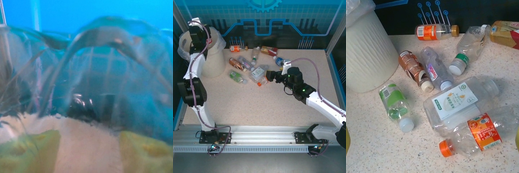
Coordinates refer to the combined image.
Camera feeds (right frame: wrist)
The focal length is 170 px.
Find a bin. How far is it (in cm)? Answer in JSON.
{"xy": [347, 56], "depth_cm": 46.3}
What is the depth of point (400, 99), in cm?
42.3
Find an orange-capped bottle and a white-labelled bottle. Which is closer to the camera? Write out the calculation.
Orange-capped bottle: pixel (480, 132), depth ≈ 29.6 cm
White-labelled bottle: pixel (459, 101), depth ≈ 35.8 cm
Comparison: 29.6 < 35.8
Answer: orange-capped bottle
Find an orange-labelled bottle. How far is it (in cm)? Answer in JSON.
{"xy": [435, 31], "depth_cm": 59.4}
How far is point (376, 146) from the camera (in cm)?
41.8
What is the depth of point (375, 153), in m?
0.404
